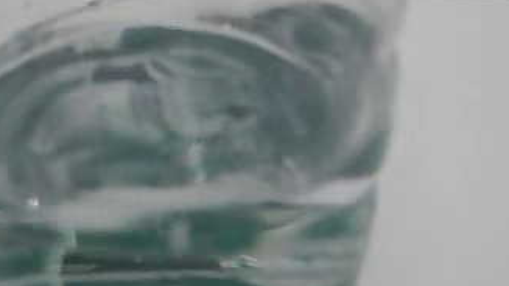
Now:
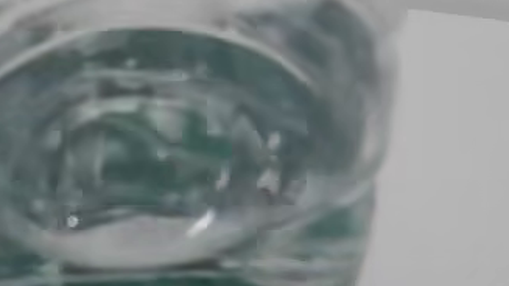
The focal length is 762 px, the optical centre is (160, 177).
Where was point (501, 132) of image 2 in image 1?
out of view
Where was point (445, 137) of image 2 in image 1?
out of view
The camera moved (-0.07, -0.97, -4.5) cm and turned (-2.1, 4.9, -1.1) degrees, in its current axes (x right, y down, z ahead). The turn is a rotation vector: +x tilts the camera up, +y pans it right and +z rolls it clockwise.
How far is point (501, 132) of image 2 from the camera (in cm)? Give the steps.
In image 1: out of view, so can't triangulate
Depth ~ 39.3 cm
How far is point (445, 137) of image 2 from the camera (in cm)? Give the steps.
In image 1: out of view, so can't triangulate
Depth ~ 39.2 cm
